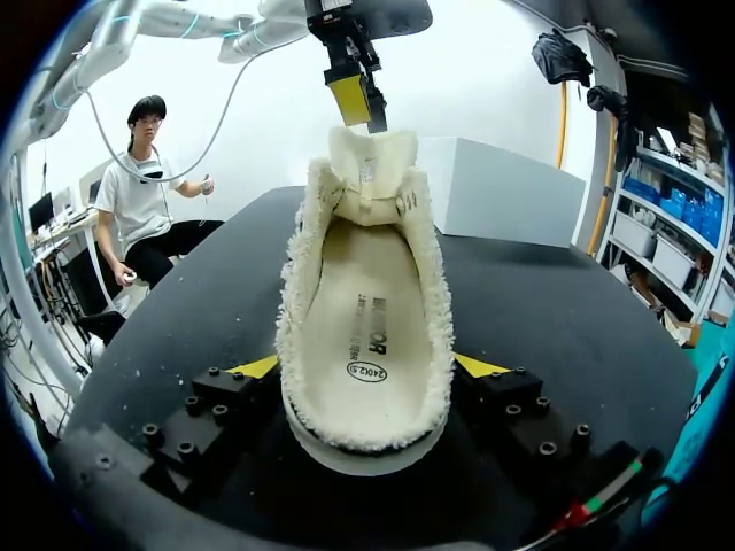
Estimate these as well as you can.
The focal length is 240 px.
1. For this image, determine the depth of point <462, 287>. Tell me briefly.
It's about 21.4cm away.
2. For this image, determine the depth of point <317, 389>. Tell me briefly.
It's about 7.9cm away.
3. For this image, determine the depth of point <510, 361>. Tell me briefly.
It's about 13.5cm away.
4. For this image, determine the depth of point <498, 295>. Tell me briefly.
It's about 20.4cm away.
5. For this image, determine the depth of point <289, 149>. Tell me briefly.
It's about 115.6cm away.
